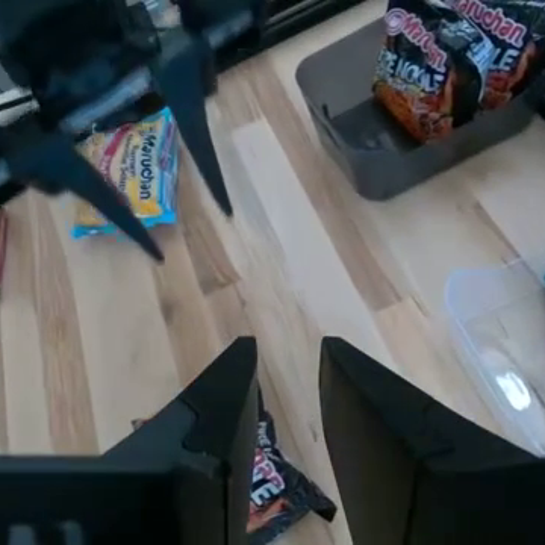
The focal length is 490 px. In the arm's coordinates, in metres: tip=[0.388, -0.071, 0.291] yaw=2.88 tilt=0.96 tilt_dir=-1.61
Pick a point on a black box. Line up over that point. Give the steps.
Black box: pixel (383, 159)
Where the gripper would land: (383, 513)
Offset right in the image ≈ 0.044 m
Offset up in the image ≈ 0.266 m
Image right, in the arm's axes = (cos(yaw), sin(yaw)) = (cos(2.88), sin(2.88)) = (-0.966, 0.259)
Image up, in the arm's axes = (-sin(yaw), cos(yaw)) = (-0.259, -0.966)
Move = offset right × image right + offset up × image up = 0.044 × (-0.966, 0.259) + 0.266 × (-0.259, -0.966) = (-0.111, -0.246) m
New position = tip + move = (0.388, -0.071) + (-0.111, -0.246) = (0.277, -0.317) m
Length of the move = √((-0.111)² + (-0.246)²) = 0.270 m
Lined up to begin with (within 0.02 m)? 0.270 ≥ 0.02, so no
